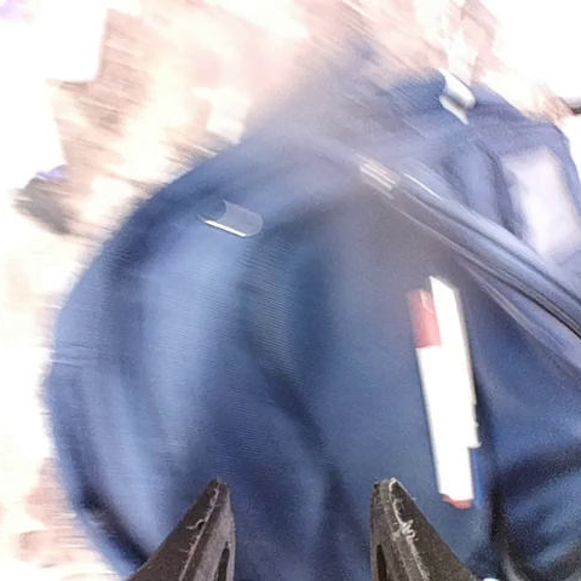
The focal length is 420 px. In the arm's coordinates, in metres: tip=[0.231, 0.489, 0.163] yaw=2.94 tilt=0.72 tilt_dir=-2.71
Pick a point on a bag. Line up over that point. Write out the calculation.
Bag: at (229, 400)
Where the gripper would land: (208, 427)
Offset right in the image: about 0.008 m
Offset up in the image: about 0.010 m
Image right, in the arm's axes = (cos(yaw), sin(yaw)) = (cos(2.94), sin(2.94)) = (-0.980, 0.200)
Image up, in the arm's axes = (-sin(yaw), cos(yaw)) = (-0.200, -0.980)
Move = offset right * image right + offset up * image up = 0.008 * (-0.980, 0.200) + 0.010 * (-0.200, -0.980) = (-0.010, -0.008) m
Target = tip + move = (0.231, 0.489) + (-0.010, -0.008) = (0.221, 0.481) m
Length of the move = sqrt((-0.010)^2 + (-0.008)^2) = 0.013 m
Lined up before the move (within 0.02 m)? 0.013 < 0.02, so yes
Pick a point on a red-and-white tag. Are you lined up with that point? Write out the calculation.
Red-and-white tag: at (447, 387)
Where the gripper would land: (208, 427)
Offset right in the image: about 0.127 m
Offset up in the image: about -0.005 m, after correcting for the viewing angle (in raw pixels, the point is above the landing spot)
Image right, in the arm's axes = (cos(yaw), sin(yaw)) = (cos(2.94), sin(2.94)) = (-0.980, 0.200)
Image up, in the arm's axes = (-sin(yaw), cos(yaw)) = (-0.200, -0.980)
Move = offset right * image right + offset up * image up = 0.127 * (-0.980, 0.200) + (-0.005) * (-0.200, -0.980) = (-0.123, 0.030) m
Target = tip + move = (0.231, 0.489) + (-0.123, 0.030) = (0.108, 0.519) m
Length of the move = sqrt((-0.123)^2 + 0.030^2) = 0.127 m
Lined up (within 0.02 m)? 0.127 >= 0.02, so no
